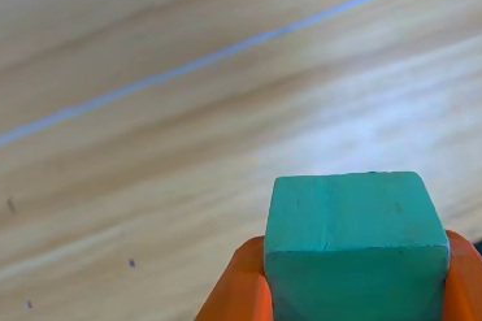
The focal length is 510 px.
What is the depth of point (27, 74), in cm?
25.0
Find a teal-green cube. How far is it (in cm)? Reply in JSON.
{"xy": [356, 248], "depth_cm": 11.7}
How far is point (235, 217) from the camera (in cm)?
29.1
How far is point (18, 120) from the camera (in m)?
0.26
